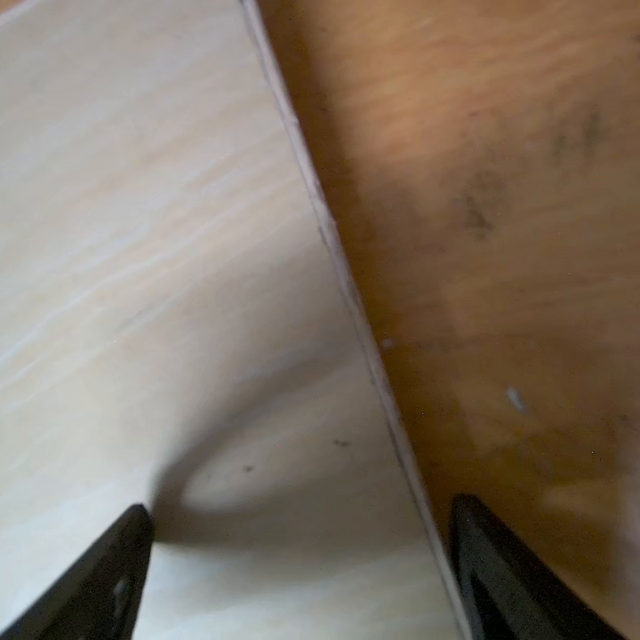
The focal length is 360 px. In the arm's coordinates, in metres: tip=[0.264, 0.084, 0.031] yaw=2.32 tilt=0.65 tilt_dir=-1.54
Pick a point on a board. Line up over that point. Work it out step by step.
Board: pixel (23, 276)
Where the gripper would land: (305, 525)
Gap right in the picture ≈ -0.075 m
Gap up in the picture ≈ 0.060 m
Picture right, in the arm's axes = (cos(yaw), sin(yaw)) = (cos(2.32), sin(2.32)) = (-0.681, 0.732)
Picture up, in the arm's axes = (-sin(yaw), cos(yaw)) = (-0.732, -0.681)
Move = gap right * picture right + gap up * picture up = -0.075 * (-0.681, 0.732) + 0.060 * (-0.732, -0.681) = (0.007, -0.096) m
Goal = tip + move = (0.264, 0.084) + (0.007, -0.096) = (0.271, -0.012) m
Distance to move = sqrt(0.007^2 + (-0.096)^2) = 0.096 m
Already lined up (within 0.02 m)? 0.096 >= 0.02, so no
